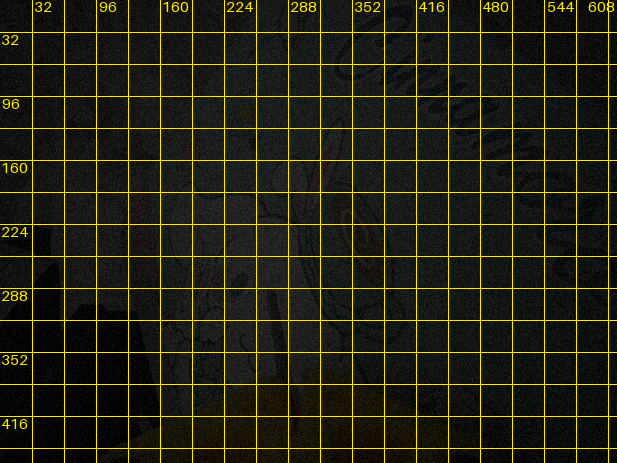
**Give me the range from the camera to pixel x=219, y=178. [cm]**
15.9

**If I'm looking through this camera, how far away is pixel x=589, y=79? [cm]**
15.4

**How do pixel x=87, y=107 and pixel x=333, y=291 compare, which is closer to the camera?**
pixel x=333, y=291

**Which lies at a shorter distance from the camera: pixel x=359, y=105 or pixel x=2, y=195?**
pixel x=359, y=105

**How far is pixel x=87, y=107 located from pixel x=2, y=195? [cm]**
21.7

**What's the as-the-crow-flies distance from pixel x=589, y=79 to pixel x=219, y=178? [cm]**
11.7

